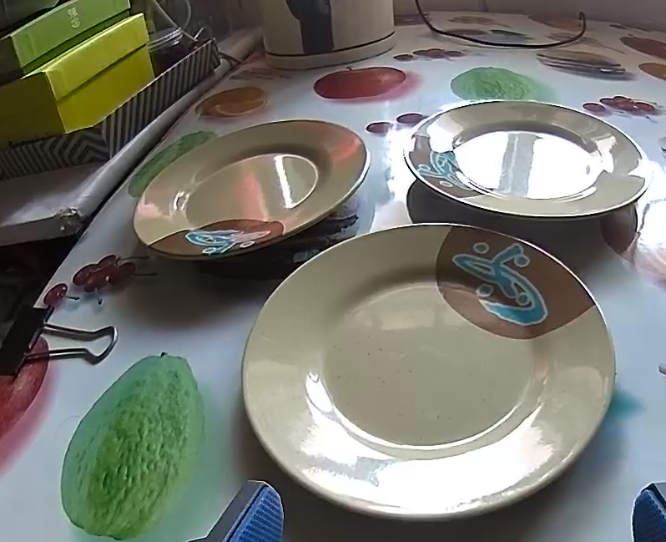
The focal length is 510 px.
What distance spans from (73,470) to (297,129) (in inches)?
10.05

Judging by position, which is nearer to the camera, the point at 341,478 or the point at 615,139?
the point at 341,478

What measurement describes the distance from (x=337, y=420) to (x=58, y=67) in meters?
0.418

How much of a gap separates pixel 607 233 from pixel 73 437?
0.948 ft

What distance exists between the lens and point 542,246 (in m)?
0.246

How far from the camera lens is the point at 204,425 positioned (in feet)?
0.666

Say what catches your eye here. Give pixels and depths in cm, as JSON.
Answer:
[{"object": "big plate", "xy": [426, 367], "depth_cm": 19.9}]

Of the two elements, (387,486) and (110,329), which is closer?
(387,486)

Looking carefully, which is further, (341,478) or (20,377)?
(20,377)

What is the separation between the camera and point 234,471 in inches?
7.27

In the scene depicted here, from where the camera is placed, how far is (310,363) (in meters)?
0.209

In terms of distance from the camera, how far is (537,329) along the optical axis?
0.200 meters

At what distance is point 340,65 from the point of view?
1.634 ft

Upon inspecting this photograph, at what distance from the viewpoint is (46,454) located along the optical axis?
20.7 centimetres

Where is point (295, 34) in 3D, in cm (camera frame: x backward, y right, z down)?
(-48.2, -4.8, -23.9)

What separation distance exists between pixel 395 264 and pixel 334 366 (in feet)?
0.200

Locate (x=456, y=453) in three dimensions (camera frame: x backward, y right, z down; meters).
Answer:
(-0.167, 0.042, 0.063)

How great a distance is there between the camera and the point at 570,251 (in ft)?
0.788
